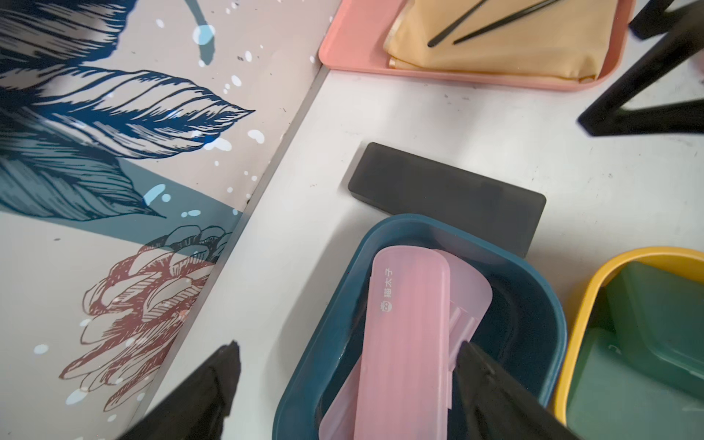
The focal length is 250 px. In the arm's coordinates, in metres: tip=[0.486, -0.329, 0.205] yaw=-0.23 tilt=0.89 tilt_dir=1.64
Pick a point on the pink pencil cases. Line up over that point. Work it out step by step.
Pink pencil cases: at (407, 323)
Where the gripper would land: (403, 332)
Error right in the picture ≈ 0.004 m
Error up in the picture ≈ 0.007 m
Picture right, in the arm's axes = (cos(yaw), sin(yaw)) = (cos(-0.23), sin(-0.23)) = (0.974, -0.228)
Picture up, in the arm's axes = (-sin(yaw), cos(yaw)) = (0.228, 0.974)
Move = error right × picture right + error up × picture up = 0.004 × (0.974, -0.228) + 0.007 × (0.228, 0.974) = (0.005, 0.006) m
Goal = tip + move = (0.486, -0.329) + (0.005, 0.006) = (0.491, -0.323) m
Length of the move = √(0.005² + 0.006²) = 0.008 m
Lined up already (within 0.02 m)? 0.008 < 0.02, so yes
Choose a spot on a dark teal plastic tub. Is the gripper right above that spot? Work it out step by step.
Dark teal plastic tub: at (549, 304)
Where the gripper would land: (403, 332)
Error right in the picture ≈ 0.108 m
Error up in the picture ≈ 0.020 m
Picture right, in the arm's axes = (cos(yaw), sin(yaw)) = (cos(-0.23), sin(-0.23)) = (0.974, -0.228)
Picture up, in the arm's axes = (-sin(yaw), cos(yaw)) = (0.228, 0.974)
Move = error right × picture right + error up × picture up = 0.108 × (0.974, -0.228) + 0.020 × (0.228, 0.974) = (0.110, -0.005) m
Goal = tip + move = (0.486, -0.329) + (0.110, -0.005) = (0.596, -0.334) m
Length of the move = √(0.110² + (-0.005)²) = 0.110 m
Lined up (within 0.02 m)? 0.110 ≥ 0.02, so no
